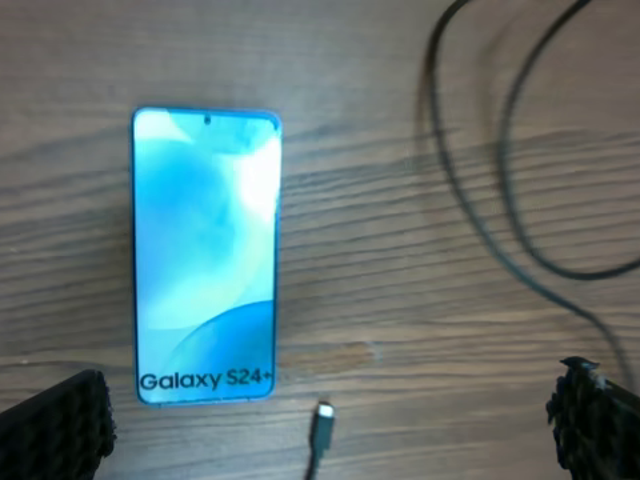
Operator: How far does the phone sit to either side of the jaws in m?
Robot: left 0.058
Operator: On which side, left or right, of the fingers is the charger?
Robot: right
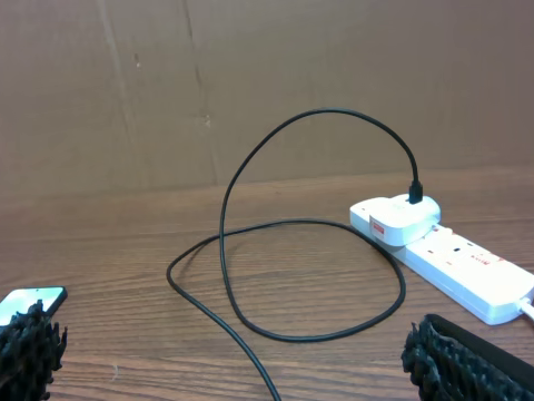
Operator: How far does the charger coils near (307,221) sit to either side of the jaws in m?
Robot: right 0.087
Operator: On which side, left or right, of the fingers is the socket near (468,267)?
Robot: right
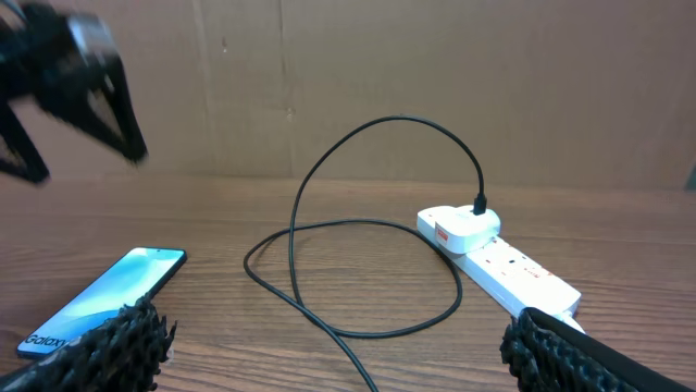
Operator: How far does the white plug near (469,227) sit to either side of the jaws in m?
Robot: right 0.133
Operator: On which side, left or right, of the fingers is the socket near (511,271)?
Robot: right
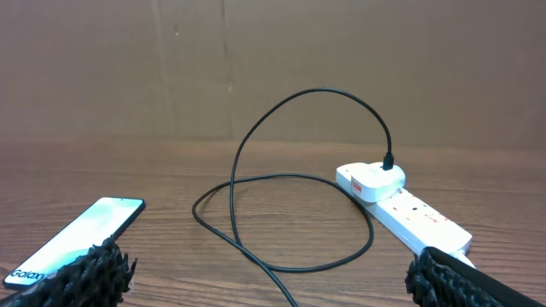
Operator: How far does the socket near (414,217) sit to either side of the jaws in m?
Robot: right 0.167
Operator: On which side, left or right, of the fingers is the plug near (372,181)?
Robot: right
